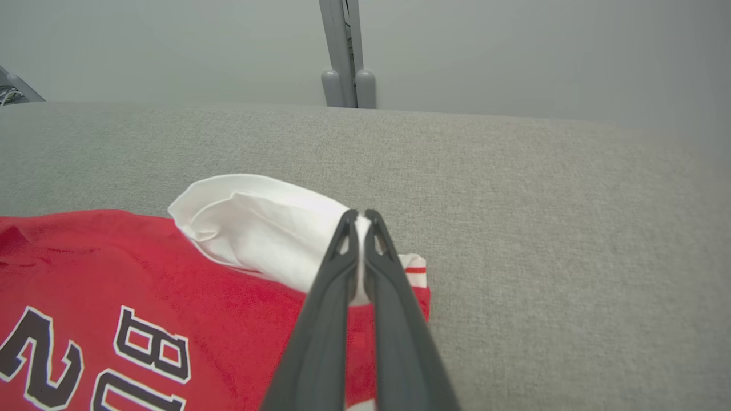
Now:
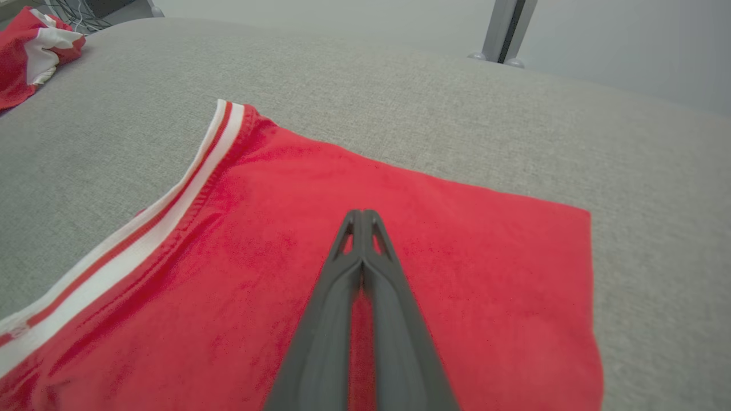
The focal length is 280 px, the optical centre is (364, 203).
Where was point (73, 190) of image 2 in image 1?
out of view
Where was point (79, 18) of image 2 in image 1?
out of view
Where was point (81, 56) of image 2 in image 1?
out of view
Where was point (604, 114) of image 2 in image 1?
[357, 164]
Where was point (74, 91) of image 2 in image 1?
out of view
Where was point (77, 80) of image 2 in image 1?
out of view
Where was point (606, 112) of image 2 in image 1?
[360, 161]
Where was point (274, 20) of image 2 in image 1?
[123, 65]
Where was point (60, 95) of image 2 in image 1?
out of view
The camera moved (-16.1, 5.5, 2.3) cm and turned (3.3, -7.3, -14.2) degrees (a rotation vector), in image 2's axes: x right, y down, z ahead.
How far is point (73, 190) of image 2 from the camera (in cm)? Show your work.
Same point in image 1: out of view, so can't triangulate
Estimated depth ≈ 18.5 cm
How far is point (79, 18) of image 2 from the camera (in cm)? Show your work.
Same point in image 1: out of view, so can't triangulate
Estimated depth ≈ 127.3 cm
